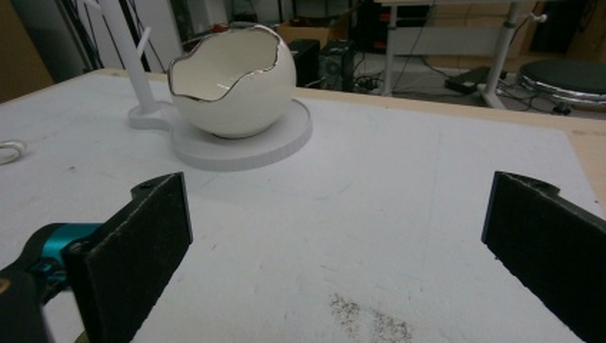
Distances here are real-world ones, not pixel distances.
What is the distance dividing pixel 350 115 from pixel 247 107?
6.08 inches

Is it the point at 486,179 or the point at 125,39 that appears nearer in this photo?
the point at 486,179

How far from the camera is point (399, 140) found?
0.342 m

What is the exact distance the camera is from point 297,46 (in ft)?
5.945

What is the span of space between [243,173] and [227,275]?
4.68 inches

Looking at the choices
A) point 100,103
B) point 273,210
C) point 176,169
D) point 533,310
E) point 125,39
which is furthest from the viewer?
point 100,103

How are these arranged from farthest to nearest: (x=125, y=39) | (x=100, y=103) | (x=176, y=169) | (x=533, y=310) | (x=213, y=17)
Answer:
(x=213, y=17) → (x=100, y=103) → (x=125, y=39) → (x=176, y=169) → (x=533, y=310)

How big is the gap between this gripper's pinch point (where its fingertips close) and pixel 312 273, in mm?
119

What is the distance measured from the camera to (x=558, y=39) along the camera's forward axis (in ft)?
6.540

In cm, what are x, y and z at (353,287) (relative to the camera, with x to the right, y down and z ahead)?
(3.3, 7.6, 20.2)

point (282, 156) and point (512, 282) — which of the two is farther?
point (282, 156)

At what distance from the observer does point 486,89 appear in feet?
5.854

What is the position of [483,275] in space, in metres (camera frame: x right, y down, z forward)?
(0.119, 0.069, 0.203)

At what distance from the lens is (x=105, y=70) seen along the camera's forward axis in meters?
0.694

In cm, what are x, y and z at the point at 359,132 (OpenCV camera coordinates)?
(6.6, -4.5, 36.3)

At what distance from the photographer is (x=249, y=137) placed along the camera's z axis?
341 mm

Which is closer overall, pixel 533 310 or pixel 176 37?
pixel 533 310

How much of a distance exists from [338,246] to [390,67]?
1.767m

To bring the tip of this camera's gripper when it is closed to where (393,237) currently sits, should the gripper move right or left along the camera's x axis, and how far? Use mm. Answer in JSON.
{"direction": "right", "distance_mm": 59}

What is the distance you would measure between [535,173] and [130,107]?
0.519 meters

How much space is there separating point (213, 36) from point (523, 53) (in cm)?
245.6

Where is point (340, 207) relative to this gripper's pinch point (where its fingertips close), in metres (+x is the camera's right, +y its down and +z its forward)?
(0.023, 0.025, 0.150)

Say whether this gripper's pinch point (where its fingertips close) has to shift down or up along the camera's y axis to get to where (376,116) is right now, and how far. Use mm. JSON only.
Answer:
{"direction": "up", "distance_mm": 76}

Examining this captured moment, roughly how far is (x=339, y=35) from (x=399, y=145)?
8.245ft

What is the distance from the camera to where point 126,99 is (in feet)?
1.639

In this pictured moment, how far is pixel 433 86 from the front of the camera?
2.079 metres

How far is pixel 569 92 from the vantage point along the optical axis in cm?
88.3
